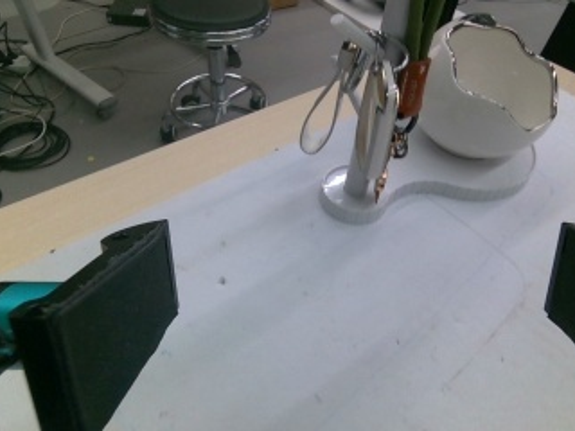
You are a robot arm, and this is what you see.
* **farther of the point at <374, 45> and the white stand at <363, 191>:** white stand at <363, 191>
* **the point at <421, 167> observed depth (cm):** 34.6
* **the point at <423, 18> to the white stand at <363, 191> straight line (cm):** 14.1
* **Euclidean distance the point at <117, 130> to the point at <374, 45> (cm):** 130.8
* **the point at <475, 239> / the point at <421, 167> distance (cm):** 8.0
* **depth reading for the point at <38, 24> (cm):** 139.3
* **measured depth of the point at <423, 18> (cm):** 20.8
